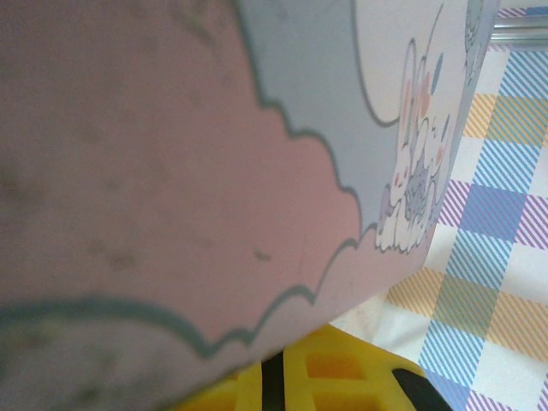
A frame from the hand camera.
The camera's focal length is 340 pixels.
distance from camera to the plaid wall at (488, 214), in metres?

0.601 metres

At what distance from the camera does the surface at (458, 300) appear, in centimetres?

59.9 centimetres

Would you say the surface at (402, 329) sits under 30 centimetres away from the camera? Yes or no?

no

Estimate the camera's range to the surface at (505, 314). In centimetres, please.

56.5 centimetres

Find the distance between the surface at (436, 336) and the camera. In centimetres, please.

60.5 centimetres

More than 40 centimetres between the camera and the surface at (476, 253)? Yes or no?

yes

